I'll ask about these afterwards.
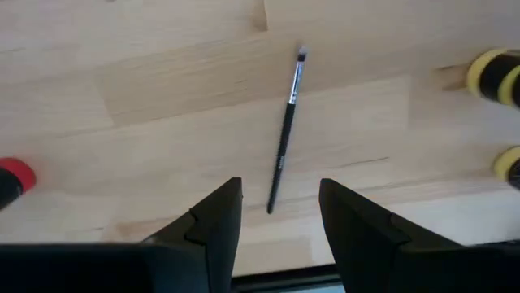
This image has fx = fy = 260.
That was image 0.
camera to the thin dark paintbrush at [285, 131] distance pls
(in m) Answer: Approx. 0.208 m.
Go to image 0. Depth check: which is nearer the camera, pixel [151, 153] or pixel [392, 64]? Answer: Pixel [392, 64].
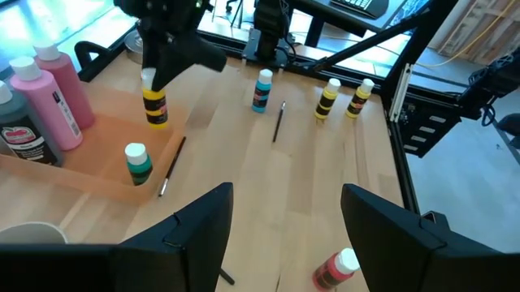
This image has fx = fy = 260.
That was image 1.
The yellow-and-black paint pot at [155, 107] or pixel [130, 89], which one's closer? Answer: The yellow-and-black paint pot at [155, 107].
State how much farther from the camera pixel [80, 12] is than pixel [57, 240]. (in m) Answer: Approx. 2.025 m.
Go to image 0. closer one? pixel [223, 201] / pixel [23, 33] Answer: Pixel [223, 201].
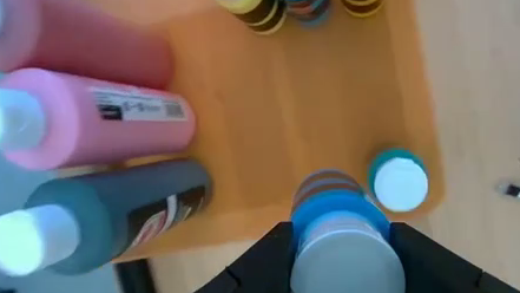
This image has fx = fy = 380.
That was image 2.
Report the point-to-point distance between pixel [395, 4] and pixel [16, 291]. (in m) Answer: Approx. 1.641 m.
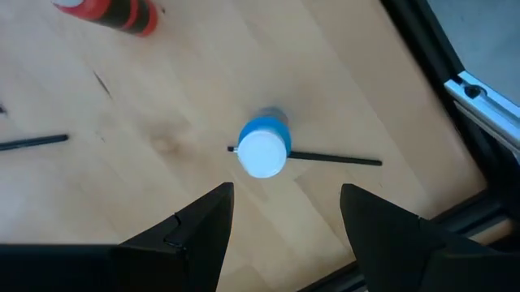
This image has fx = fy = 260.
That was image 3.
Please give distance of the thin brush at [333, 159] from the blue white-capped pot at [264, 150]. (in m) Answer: Approx. 0.118 m.
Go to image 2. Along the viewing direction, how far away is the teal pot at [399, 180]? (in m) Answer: Approx. 0.186 m.
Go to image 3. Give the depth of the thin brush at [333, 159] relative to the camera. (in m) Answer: Approx. 0.241 m.
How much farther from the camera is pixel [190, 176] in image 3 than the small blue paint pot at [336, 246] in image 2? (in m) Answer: 0.171 m.
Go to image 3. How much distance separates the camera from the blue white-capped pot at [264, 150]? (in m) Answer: Approx. 0.143 m.
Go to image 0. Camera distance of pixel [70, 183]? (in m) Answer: Approx. 0.234 m.
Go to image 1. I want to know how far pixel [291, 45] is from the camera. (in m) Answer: Approx. 0.756 m.
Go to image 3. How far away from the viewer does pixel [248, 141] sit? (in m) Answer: Approx. 0.143 m.
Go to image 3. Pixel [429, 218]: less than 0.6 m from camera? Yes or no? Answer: Yes.
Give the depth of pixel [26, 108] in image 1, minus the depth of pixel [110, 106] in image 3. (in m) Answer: 0.104 m.
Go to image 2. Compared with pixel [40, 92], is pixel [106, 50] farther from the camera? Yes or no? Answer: Yes.
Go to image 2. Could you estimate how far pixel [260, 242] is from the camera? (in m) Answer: Approx. 0.089 m.
